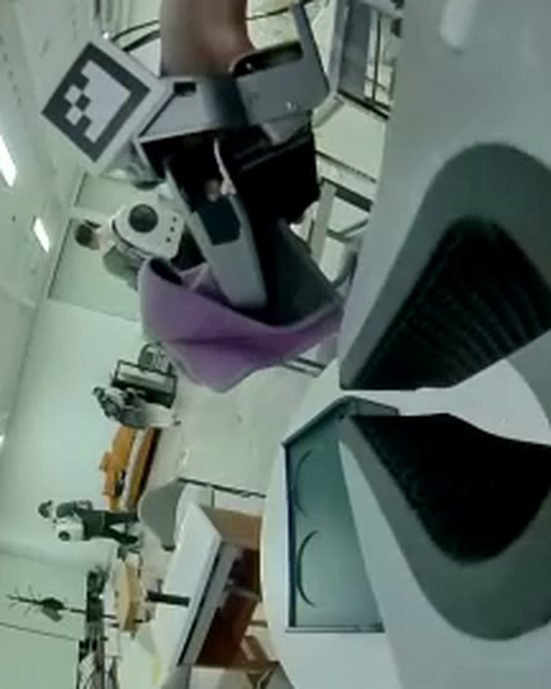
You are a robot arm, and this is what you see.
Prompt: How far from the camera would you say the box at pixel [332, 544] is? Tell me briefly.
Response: 0.39 m from the camera.

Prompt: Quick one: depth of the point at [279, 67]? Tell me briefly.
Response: About 0.20 m from the camera.

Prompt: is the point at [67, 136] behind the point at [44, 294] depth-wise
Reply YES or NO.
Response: NO

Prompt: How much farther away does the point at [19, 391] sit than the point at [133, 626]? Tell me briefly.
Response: By about 0.97 m.

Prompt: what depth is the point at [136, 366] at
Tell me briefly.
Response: Roughly 4.88 m.

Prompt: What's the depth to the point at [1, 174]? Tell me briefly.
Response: 2.63 m, roughly.

